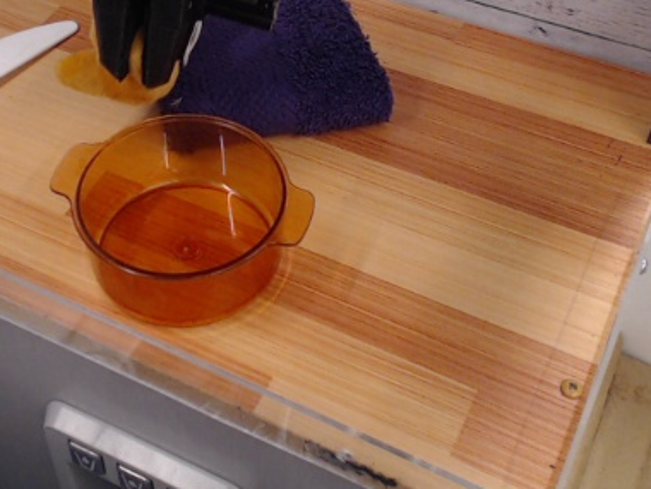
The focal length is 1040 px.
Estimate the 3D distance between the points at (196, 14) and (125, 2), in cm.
3.0
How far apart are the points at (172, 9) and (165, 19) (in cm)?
0.6
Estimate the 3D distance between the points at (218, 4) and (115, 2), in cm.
4.0
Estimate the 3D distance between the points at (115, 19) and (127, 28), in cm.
1.4
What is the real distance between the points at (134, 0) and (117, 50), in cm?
2.2
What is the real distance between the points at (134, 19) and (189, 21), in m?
0.038
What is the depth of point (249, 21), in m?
0.402
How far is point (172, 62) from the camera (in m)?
0.412
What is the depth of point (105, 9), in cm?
40.5
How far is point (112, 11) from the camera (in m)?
0.404
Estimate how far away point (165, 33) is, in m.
0.404
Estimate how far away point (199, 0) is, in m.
0.396
